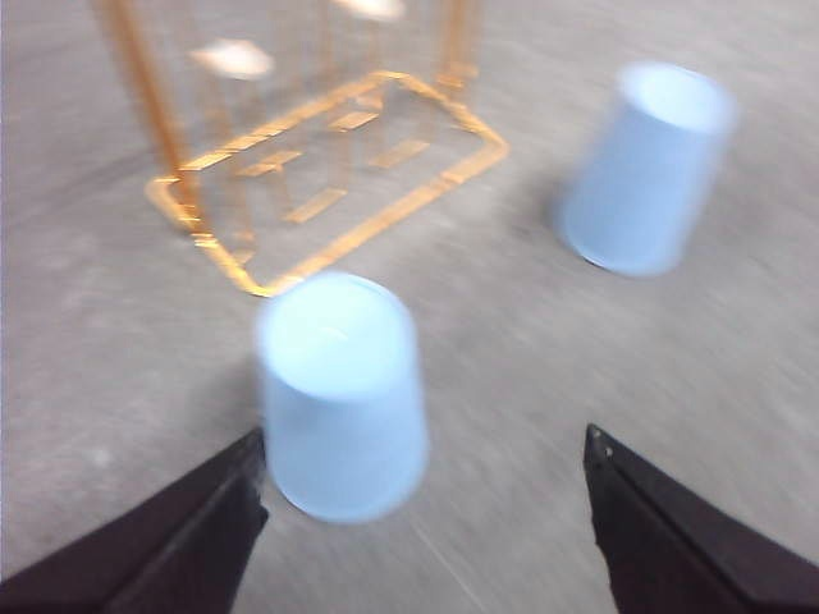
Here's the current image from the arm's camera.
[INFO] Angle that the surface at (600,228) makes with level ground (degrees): 86°
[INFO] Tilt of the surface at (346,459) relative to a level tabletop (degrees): 83°
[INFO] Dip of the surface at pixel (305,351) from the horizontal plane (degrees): 1°
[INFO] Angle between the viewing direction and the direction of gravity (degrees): 35°
